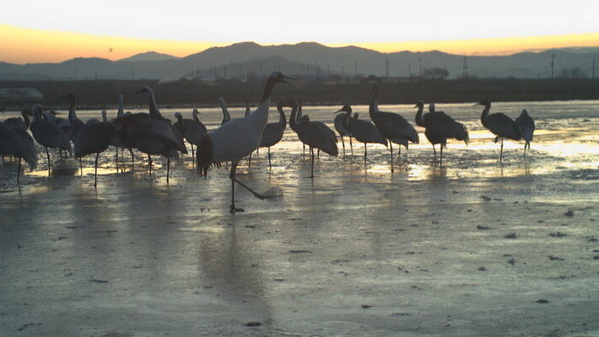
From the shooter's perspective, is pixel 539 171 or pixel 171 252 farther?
pixel 539 171

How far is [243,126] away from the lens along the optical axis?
12.1 m

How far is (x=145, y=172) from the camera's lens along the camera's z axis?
1838 centimetres

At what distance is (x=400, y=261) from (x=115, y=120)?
10302 millimetres

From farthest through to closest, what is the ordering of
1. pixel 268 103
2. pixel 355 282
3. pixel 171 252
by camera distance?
pixel 268 103 > pixel 171 252 > pixel 355 282

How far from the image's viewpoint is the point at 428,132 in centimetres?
2052

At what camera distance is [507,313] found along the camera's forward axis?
6191mm

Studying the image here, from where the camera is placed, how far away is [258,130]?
12.1 metres

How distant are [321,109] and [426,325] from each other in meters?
49.1

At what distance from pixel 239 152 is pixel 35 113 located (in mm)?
11700

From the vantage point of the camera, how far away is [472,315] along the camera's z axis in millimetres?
6168

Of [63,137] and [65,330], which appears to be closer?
[65,330]

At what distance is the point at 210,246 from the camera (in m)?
9.30

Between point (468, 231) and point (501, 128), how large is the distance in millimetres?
11873

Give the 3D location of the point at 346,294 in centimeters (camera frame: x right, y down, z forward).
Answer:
(46, 122, 690)

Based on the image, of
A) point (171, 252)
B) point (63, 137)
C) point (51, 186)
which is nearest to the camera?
point (171, 252)

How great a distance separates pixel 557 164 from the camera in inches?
701

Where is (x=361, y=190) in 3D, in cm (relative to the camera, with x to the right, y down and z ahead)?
(123, 44, 1421)

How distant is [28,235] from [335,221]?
14.5 ft

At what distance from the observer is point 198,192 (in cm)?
1446

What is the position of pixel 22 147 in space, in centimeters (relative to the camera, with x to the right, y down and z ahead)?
(-615, -46, 1586)

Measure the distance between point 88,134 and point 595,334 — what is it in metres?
12.9
